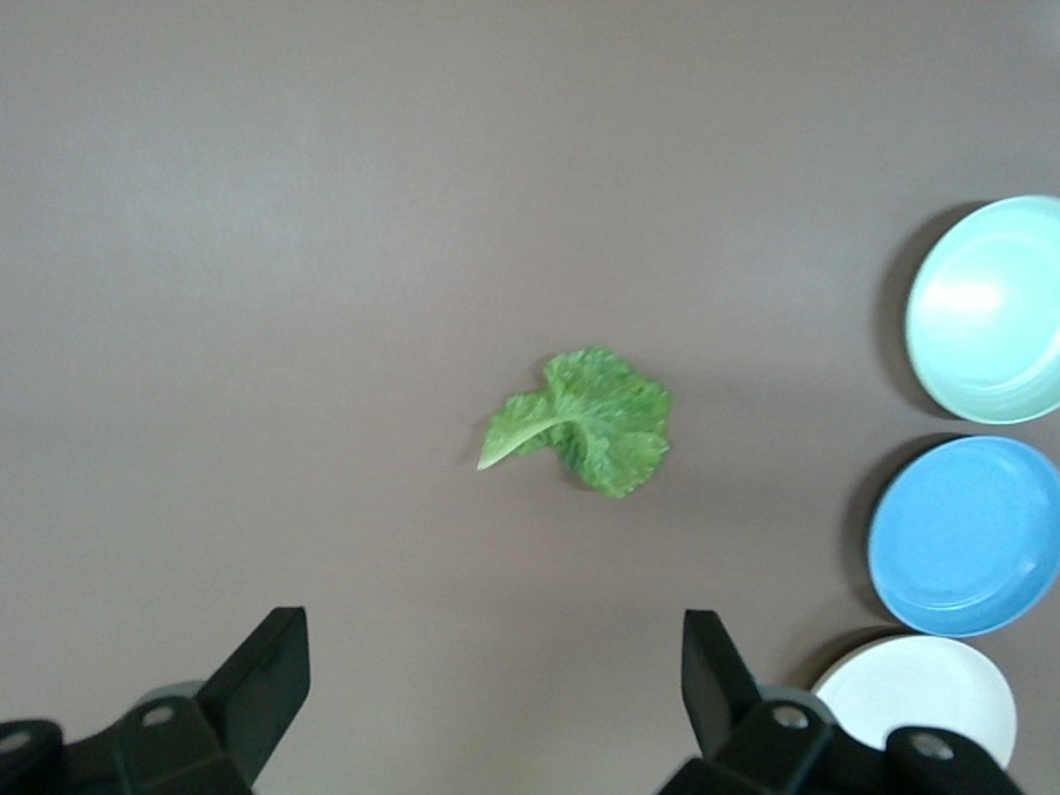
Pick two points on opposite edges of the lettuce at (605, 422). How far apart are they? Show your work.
Real size ≈ 14.3 cm
Opposite edges: (506, 401), (666, 435)
Size in the image = sqrt((666 - 506)^2 + (435 - 401)^2) = 164 px
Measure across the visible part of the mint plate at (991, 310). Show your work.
Real size ≈ 18.9 cm
Opposite edges: (982, 209), (982, 423)
Size in the image = 423 - 209 = 214 px
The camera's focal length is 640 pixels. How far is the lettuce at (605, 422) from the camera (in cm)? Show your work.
Distance = focal length * real size / size in the image = 640 * 14.3 / 164 = 55.8 cm
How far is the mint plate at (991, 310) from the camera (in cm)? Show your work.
Distance = focal length * real size / size in the image = 640 * 18.9 / 214 = 56.5 cm
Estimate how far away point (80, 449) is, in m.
0.54
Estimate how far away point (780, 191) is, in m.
0.55
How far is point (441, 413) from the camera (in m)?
0.56
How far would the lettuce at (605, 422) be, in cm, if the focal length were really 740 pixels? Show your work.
Distance = focal length * real size / size in the image = 740 * 14.3 / 164 = 64.5 cm
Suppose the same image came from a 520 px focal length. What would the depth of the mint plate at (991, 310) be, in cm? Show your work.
Distance = focal length * real size / size in the image = 520 * 18.9 / 214 = 45.9 cm
